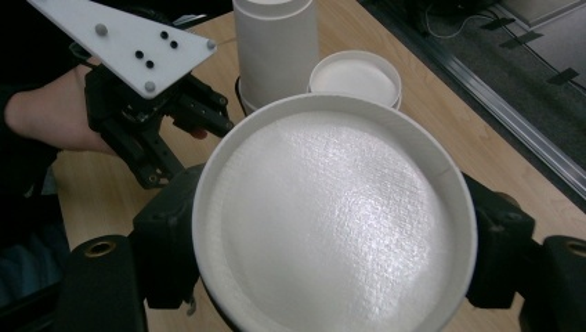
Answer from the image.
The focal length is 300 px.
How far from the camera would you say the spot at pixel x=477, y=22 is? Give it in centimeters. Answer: Around 149.2 cm.
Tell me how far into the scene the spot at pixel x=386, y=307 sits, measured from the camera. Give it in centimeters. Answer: Around 6.8 cm.
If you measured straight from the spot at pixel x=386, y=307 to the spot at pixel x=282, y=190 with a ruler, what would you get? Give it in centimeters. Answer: Around 3.6 cm.
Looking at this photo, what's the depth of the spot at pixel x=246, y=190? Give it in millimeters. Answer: Around 78 mm.
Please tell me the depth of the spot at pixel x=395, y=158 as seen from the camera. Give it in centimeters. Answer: Around 8.1 cm.
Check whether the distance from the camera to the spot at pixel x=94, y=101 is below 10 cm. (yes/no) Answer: No.
